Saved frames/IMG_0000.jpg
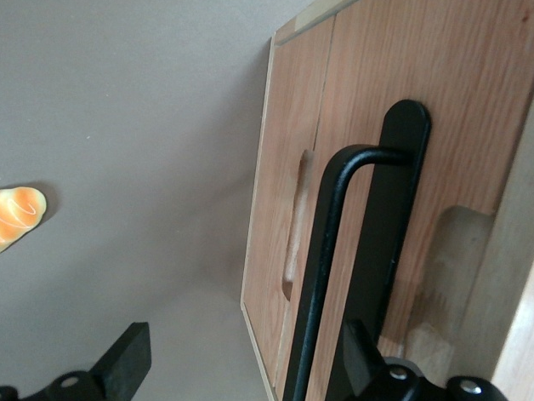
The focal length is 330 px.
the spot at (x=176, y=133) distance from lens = 0.365 m
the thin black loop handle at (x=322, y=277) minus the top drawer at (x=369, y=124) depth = -0.030 m
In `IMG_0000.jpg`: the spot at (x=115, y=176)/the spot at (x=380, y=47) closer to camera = the spot at (x=380, y=47)
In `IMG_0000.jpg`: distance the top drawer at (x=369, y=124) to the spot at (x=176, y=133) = 0.249 m
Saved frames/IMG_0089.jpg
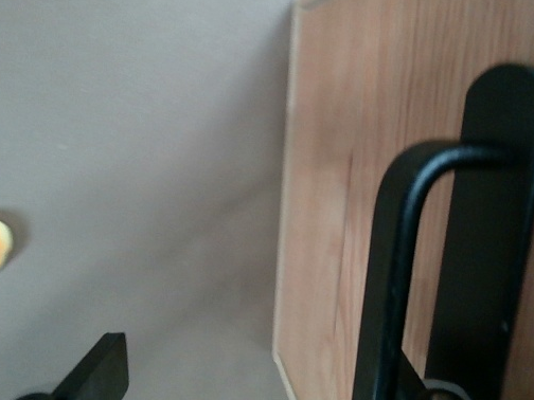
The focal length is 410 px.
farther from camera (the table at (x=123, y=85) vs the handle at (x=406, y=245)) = the table
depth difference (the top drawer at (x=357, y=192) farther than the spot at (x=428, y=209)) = 0.069 m
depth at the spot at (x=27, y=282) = 0.344 m
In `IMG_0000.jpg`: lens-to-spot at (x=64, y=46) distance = 0.319 m
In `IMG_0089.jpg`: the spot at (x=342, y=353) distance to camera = 0.243 m
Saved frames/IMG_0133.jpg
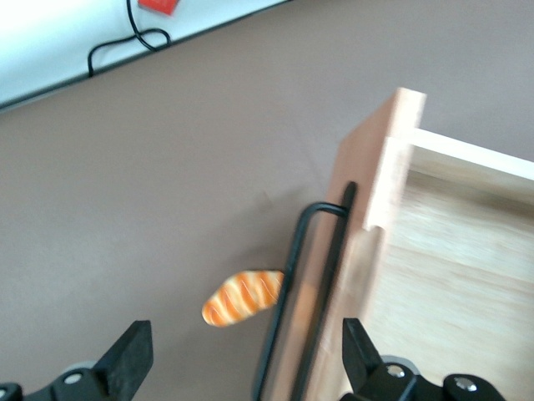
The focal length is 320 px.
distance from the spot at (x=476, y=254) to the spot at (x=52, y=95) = 0.602 m
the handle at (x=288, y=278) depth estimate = 0.248 m
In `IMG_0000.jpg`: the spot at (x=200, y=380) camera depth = 0.458 m
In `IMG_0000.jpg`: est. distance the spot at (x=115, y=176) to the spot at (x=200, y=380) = 0.304 m
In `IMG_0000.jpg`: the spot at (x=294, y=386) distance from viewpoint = 0.157 m
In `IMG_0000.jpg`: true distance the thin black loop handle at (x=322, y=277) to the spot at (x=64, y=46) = 0.334 m
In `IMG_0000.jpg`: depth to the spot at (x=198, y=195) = 0.389 m
